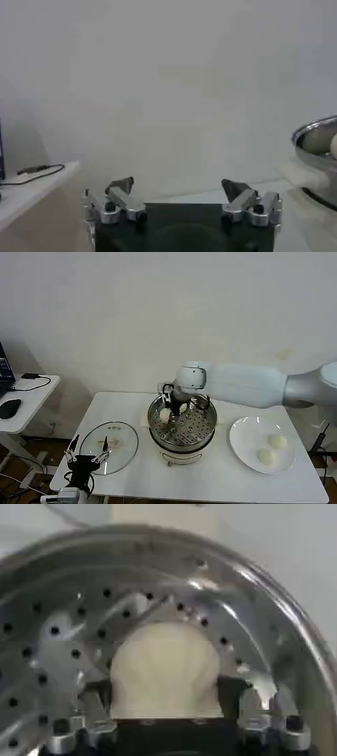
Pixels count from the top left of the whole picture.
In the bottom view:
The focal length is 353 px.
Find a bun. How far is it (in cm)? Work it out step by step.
Location: (159, 672)
Opposite edges: (110, 670), (219, 670)
Size in the image = 219 - 110 = 109 px
Physical size ≈ 6.1 cm
Distance from the camera = focal length · physical size / size in the image = 353 · 6.1 / 109 = 19.8 cm
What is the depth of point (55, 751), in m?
0.120
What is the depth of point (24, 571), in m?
0.212
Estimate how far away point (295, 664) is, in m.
0.258
